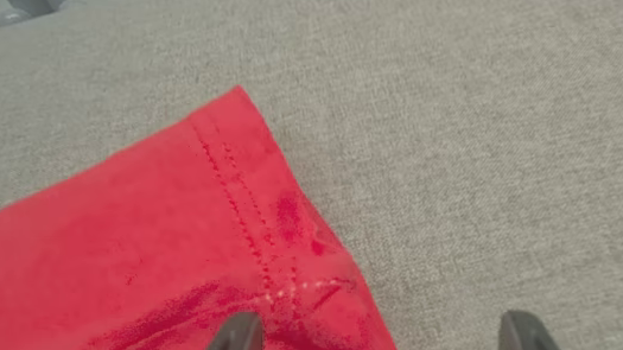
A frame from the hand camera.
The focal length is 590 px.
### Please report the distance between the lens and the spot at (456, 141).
Somewhere near 6.7in.

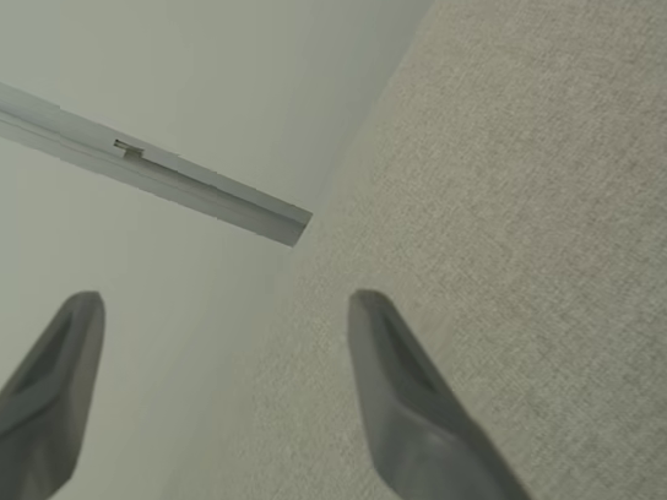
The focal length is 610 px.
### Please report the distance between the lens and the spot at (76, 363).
Somewhere near 3.3in.

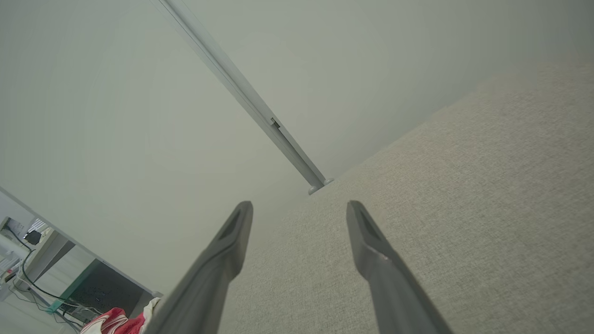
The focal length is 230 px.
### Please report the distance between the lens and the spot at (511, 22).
Somewhere near 21.5in.

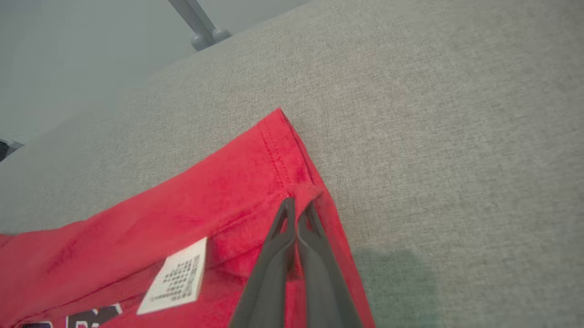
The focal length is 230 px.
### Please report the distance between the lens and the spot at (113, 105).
Somewhere near 10.8in.

